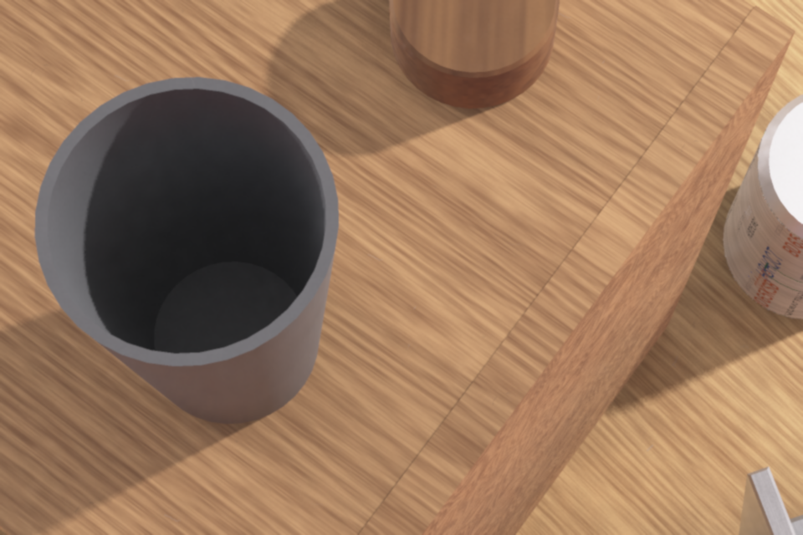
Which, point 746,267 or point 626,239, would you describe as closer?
point 626,239

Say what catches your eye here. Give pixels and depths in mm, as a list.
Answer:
- cup [194,242]: 551 mm

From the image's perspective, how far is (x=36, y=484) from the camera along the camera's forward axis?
0.554 meters

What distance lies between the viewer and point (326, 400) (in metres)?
0.560

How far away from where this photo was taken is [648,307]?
74.8 centimetres

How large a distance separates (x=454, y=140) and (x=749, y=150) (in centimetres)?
38.3

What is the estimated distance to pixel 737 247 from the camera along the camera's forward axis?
88.6 centimetres

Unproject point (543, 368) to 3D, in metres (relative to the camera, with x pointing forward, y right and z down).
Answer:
(0.561, 0.040, 0.029)

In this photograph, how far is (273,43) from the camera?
1.943 feet

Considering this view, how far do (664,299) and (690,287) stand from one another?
12.4cm

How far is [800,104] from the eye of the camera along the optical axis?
0.823 metres

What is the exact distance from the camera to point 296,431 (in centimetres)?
55.7

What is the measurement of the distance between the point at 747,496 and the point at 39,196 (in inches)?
14.00

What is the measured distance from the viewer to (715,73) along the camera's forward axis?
0.587 m

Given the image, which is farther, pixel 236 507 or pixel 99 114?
pixel 236 507

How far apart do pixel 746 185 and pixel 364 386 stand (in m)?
0.337

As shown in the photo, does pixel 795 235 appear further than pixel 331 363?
Yes

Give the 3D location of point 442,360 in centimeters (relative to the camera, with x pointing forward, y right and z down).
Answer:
(56.3, 1.2, 2.7)
